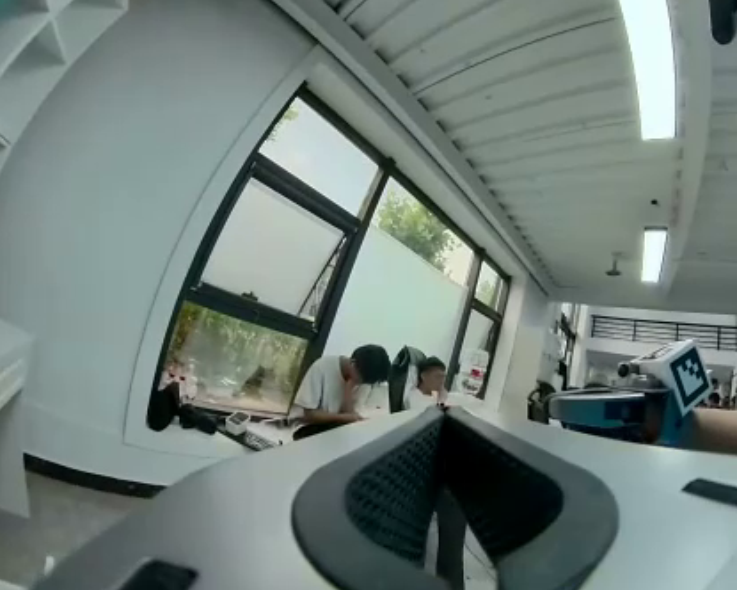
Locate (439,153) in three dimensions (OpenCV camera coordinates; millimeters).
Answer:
(540, -1175, 1993)

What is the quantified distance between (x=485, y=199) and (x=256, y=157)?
2066 millimetres

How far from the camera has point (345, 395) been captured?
5.325 ft

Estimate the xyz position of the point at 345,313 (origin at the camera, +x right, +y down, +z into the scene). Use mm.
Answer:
(-178, 143, 2103)

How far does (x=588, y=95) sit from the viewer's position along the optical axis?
1058 mm

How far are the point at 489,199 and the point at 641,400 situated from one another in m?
2.722

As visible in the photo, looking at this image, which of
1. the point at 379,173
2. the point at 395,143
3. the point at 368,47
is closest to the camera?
the point at 368,47

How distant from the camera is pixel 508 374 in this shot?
3.238m

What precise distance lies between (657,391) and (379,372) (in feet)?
4.613

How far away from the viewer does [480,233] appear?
2799mm

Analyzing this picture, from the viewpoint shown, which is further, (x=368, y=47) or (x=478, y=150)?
(x=478, y=150)

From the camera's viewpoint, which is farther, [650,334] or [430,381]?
[650,334]

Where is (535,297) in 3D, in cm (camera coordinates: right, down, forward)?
(259.9, 6.4, 366.8)

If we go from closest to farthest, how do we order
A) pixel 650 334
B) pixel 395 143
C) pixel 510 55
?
1. pixel 510 55
2. pixel 395 143
3. pixel 650 334

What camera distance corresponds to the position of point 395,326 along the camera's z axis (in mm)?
2416

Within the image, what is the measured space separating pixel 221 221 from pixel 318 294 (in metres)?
0.835

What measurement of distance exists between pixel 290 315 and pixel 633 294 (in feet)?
15.103

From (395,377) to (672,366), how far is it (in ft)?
6.231

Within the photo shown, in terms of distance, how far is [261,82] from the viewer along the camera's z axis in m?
1.274

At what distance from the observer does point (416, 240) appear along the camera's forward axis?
2.508 m

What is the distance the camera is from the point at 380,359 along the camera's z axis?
152.7 cm

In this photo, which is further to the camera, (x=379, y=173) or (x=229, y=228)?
(x=379, y=173)

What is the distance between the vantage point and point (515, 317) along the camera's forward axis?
11.142 feet
